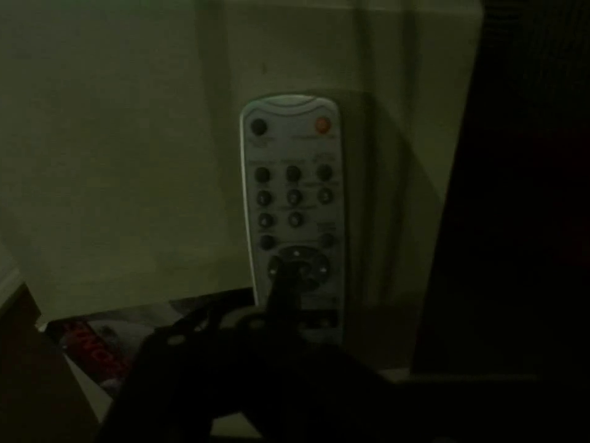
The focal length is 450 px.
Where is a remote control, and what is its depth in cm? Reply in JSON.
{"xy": [296, 206], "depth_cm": 21.5}
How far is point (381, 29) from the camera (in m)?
0.187
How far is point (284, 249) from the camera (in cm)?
22.3
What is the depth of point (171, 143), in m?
0.226
